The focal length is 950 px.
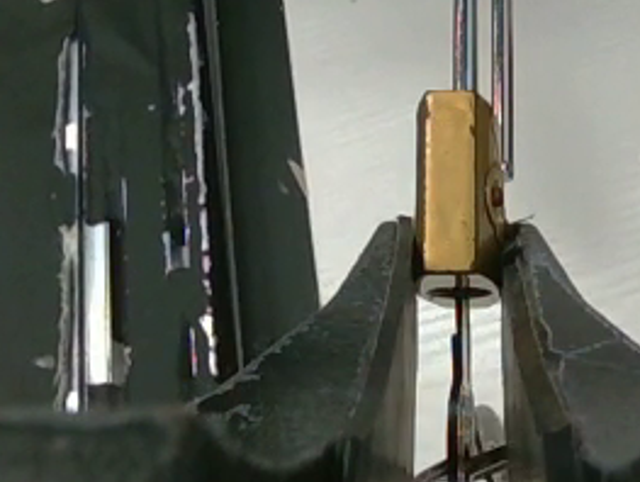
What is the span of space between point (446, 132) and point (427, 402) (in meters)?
0.229

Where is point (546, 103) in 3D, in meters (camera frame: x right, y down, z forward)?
(0.087, -0.053, 0.355)

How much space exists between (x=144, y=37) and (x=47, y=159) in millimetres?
70

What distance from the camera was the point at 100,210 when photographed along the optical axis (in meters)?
0.432

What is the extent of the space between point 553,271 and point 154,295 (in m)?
0.308

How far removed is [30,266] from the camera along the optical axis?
1.439 ft

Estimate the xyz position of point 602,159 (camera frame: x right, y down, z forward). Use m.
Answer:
(0.104, -0.030, 0.339)

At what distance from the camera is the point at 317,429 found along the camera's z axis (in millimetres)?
74

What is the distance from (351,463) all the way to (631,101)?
30.8 centimetres

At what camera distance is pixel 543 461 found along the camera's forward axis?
0.069m

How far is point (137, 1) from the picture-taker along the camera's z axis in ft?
1.508

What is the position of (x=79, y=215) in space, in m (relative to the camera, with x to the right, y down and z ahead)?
(-0.103, -0.012, 0.435)

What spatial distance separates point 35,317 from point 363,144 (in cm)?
15.9

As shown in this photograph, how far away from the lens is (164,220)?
41.7 cm

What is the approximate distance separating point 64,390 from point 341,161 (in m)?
0.145

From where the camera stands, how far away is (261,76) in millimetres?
424

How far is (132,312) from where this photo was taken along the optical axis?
1.348 feet

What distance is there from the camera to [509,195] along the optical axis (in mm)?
352
